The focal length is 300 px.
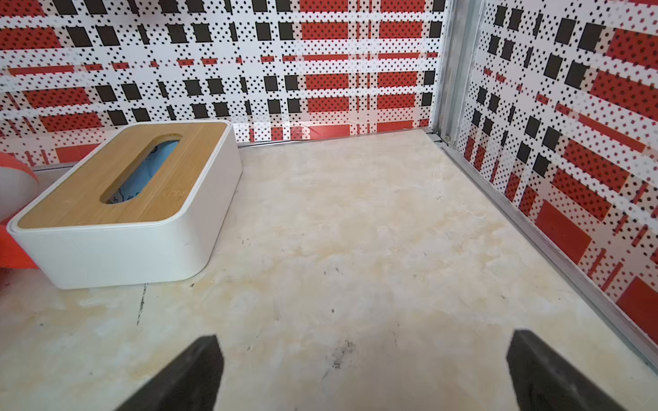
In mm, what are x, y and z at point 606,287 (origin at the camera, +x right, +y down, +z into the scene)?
(287, 79, 284)

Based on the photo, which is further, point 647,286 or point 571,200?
point 571,200

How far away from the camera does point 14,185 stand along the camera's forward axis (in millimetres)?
302

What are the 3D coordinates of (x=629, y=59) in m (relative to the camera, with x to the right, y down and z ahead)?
(0.262, -0.119, 0.227)

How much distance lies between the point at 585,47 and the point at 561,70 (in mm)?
31

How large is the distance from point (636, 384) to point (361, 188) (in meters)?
0.28

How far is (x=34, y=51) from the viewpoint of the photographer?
1.320 feet

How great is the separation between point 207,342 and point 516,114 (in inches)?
16.42

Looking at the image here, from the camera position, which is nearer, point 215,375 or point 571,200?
point 215,375

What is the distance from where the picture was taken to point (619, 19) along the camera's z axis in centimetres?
22.8

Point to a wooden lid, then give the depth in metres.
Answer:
[129,204], 0.261 metres

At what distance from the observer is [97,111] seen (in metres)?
0.46

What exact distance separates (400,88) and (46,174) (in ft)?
1.71

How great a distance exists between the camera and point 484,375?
199mm

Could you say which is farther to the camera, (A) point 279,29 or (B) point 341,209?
(A) point 279,29

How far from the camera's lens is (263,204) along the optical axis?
1.143 feet

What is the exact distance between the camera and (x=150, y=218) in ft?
0.81

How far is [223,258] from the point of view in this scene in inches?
11.48
